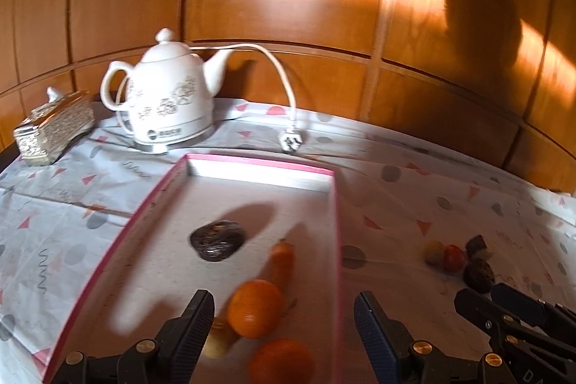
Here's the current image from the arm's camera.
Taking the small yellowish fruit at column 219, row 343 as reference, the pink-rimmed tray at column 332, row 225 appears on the right side in the photo.
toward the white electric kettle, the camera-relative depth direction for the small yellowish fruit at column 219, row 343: farther
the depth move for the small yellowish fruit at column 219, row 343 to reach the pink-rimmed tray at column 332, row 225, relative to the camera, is farther
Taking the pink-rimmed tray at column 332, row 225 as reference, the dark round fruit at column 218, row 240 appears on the left side in the photo.
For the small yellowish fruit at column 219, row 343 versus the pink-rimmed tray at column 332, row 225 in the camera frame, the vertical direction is down.
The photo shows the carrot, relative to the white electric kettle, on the right.
